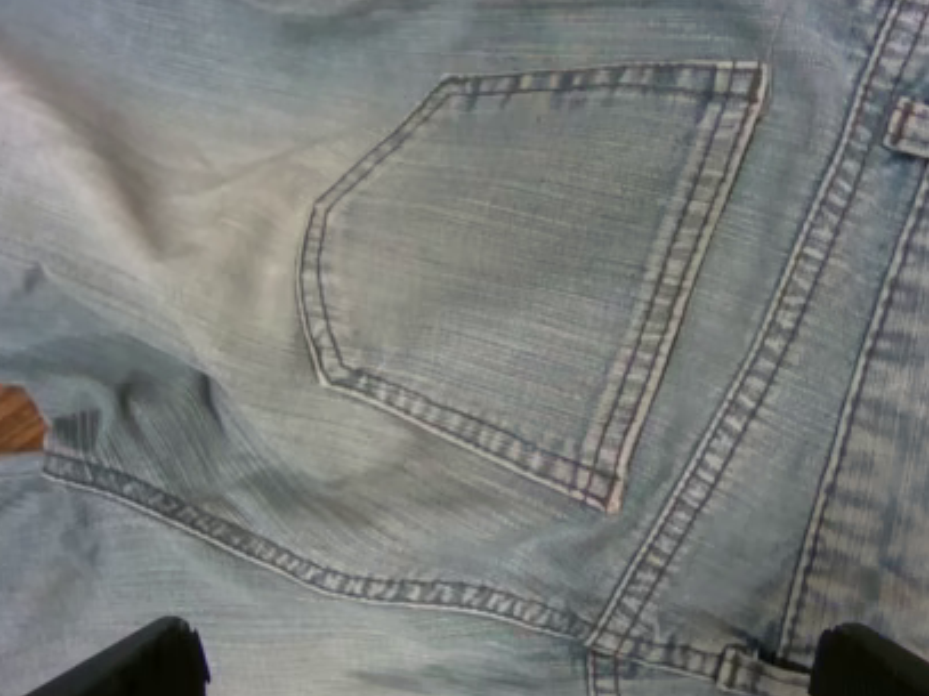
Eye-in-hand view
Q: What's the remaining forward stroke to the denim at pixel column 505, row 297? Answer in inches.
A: 6.8
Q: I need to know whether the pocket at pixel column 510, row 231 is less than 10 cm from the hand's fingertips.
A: No.
